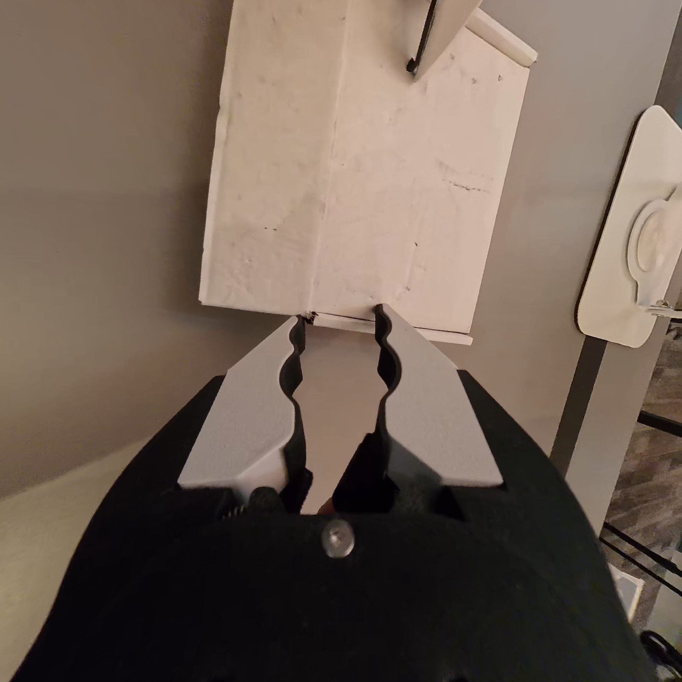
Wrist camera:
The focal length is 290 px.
Q: Estimate the camera's range to the spot at pixel x=631, y=470.
(A) 400.2 cm (B) 227.4 cm
A: B
Q: Between the box at x=350, y=177 and the spot at pixel x=467, y=409, what's the distance?
(A) 67.8 cm (B) 11.1 cm (C) 20.3 cm (D) 37.1 cm
A: B
Q: The box at x=350, y=177 is how far from the camera?
(A) 7.9 cm (B) 13.0 cm
A: B
Q: Can you tell how far the spot at pixel x=60, y=410 is from the camera?
(A) 14.7 cm (B) 8.1 cm
A: A
Q: Which one is more distant from the lens: the spot at pixel x=4, y=283 or the spot at pixel x=605, y=69?
(A) the spot at pixel x=4, y=283 (B) the spot at pixel x=605, y=69
A: B
